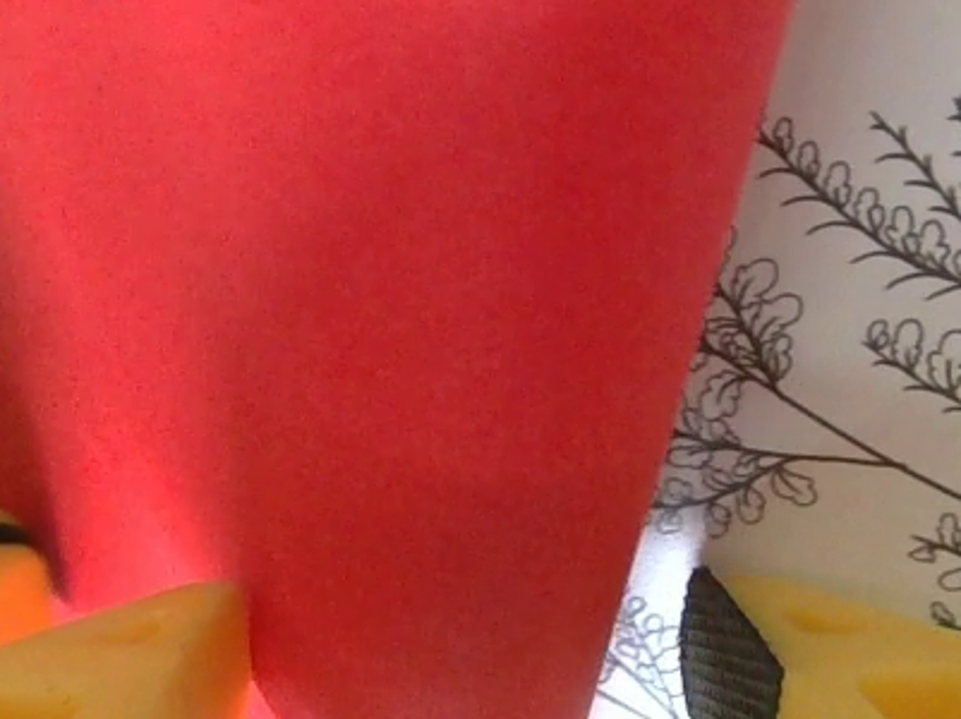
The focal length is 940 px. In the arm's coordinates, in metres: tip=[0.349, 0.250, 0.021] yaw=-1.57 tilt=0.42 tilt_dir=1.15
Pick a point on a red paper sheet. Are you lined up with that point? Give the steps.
Red paper sheet: at (360, 13)
Where the gripper would land: (479, 607)
Gap right in the image ≈ -0.010 m
Gap up in the image ≈ 0.058 m
Image right, in the arm's axes = (cos(yaw), sin(yaw)) = (cos(-1.57), sin(-1.57)) = (0.001, -1.000)
Image up, in the arm's axes = (-sin(yaw), cos(yaw)) = (1.000, 0.001)
Move = gap right · image right + gap up · image up = -0.010 · (0.001, -1.000) + 0.058 · (1.000, 0.001) = (0.058, 0.010) m
New position = tip + move = (0.349, 0.250) + (0.058, 0.010) = (0.407, 0.260) m
Length of the move = √(0.058² + 0.010²) = 0.059 m
Lined up (within 0.02 m)? 0.059 ≥ 0.02, so no
